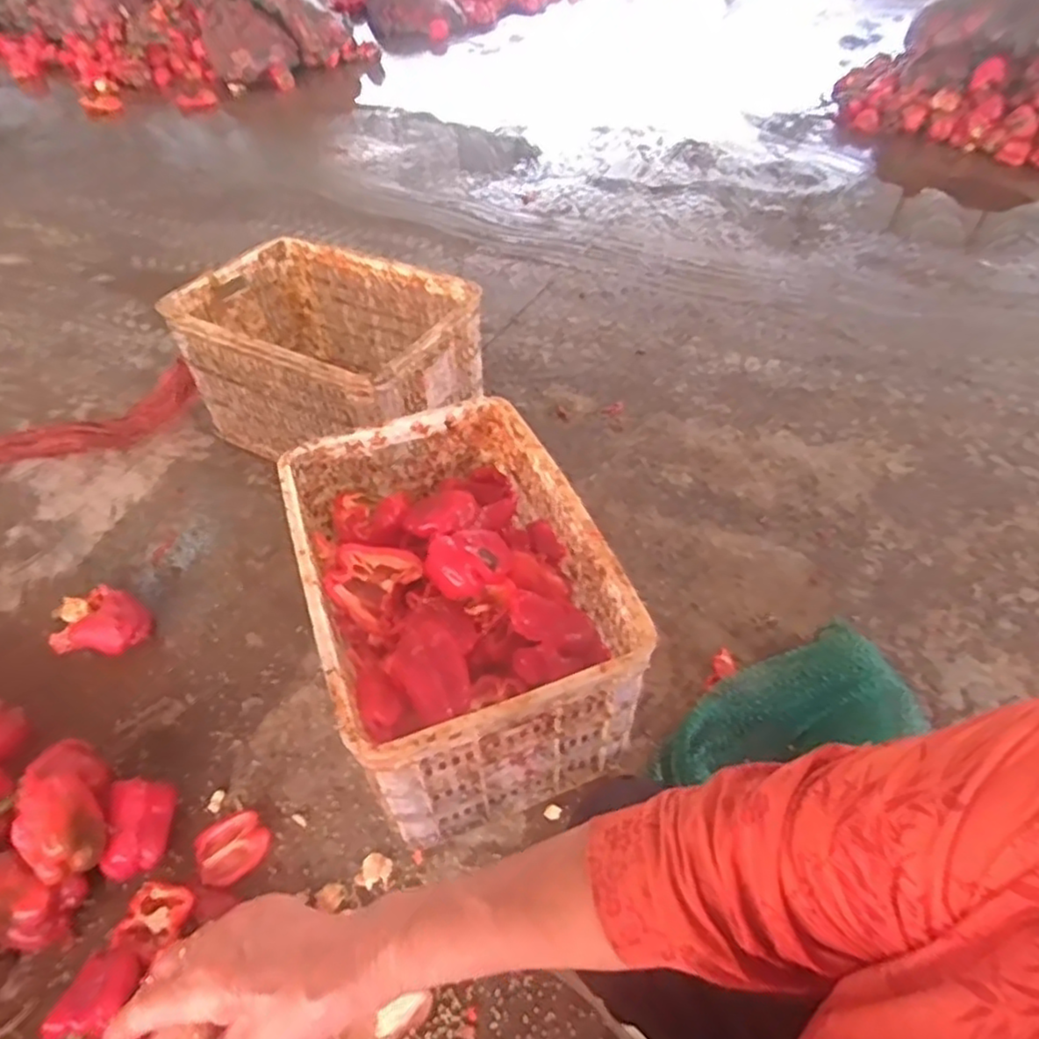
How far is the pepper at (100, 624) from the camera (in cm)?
111.4
